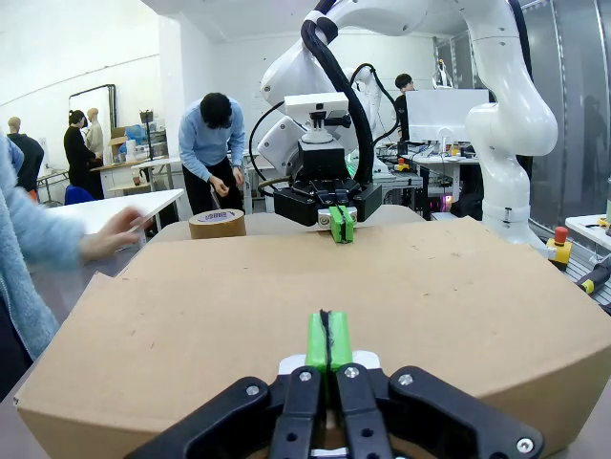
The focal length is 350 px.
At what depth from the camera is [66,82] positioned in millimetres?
4419

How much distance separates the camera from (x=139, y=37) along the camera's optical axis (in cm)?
442.1

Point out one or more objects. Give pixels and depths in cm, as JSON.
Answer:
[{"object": "box", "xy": [287, 307], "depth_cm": 18.9}]

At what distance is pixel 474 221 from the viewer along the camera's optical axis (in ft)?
1.101

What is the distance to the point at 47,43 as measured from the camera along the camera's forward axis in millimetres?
4056

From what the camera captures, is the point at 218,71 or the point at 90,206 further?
the point at 218,71

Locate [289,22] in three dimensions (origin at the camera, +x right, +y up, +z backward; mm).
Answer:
(-182, 2756, -3932)

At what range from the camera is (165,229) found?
0.769 metres

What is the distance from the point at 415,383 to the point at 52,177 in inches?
251.53

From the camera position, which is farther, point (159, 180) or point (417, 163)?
point (159, 180)

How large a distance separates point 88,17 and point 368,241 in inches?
248.84

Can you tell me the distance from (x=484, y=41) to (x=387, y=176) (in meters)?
1.743

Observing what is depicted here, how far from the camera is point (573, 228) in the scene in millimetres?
824

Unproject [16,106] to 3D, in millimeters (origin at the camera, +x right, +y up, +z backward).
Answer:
(-5139, 2282, -4326)

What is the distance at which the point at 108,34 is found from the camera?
14.068 feet

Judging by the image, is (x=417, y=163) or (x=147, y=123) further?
(x=147, y=123)

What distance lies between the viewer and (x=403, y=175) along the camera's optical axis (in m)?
2.301

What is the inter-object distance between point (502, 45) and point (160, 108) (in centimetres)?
537.2
